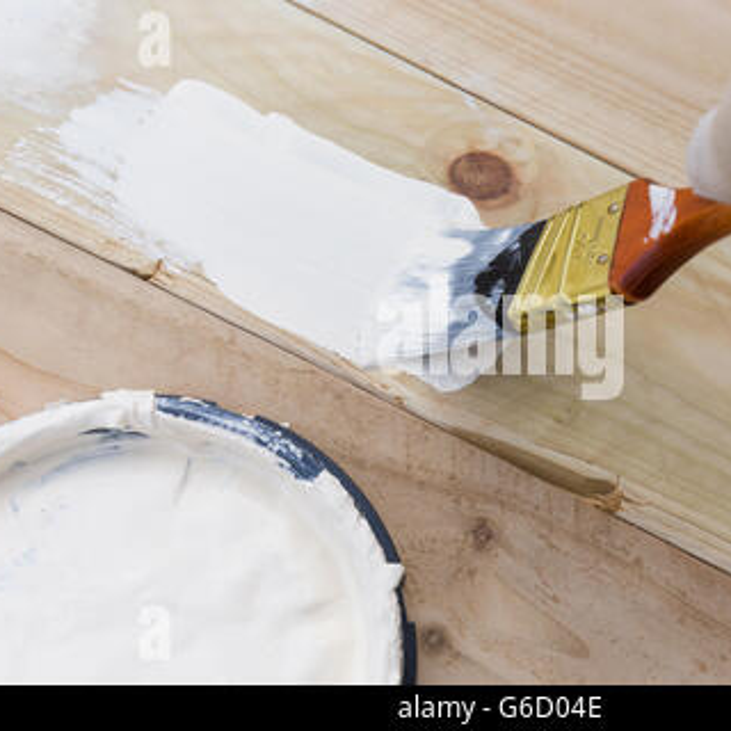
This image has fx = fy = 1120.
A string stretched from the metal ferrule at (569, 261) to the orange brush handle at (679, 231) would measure 5.8 cm.
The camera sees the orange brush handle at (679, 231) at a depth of 36.3 cm.
